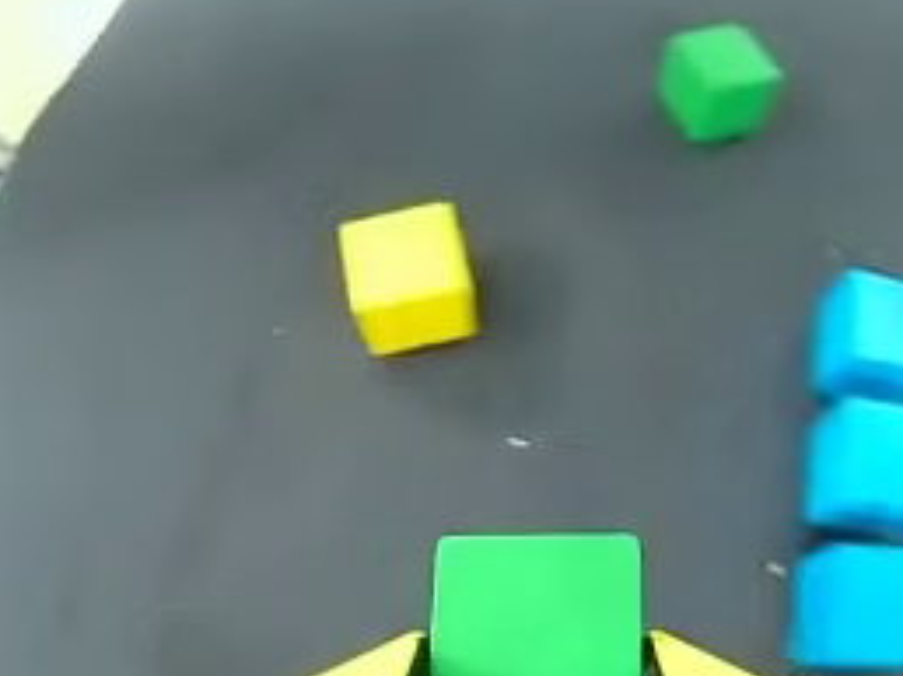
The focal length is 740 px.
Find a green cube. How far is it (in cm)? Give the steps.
Pixel: (540, 632)
Opposite edges: (428, 635), (642, 635)
Size in pixels = 642 − 428 = 214 px
True size ≈ 3.0 cm
Distance = focal length × true size / size in pixels = 740 × 3.0 / 214 = 10.4 cm
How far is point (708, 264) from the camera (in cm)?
24.1
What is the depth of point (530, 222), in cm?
24.4
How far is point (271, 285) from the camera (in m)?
0.229
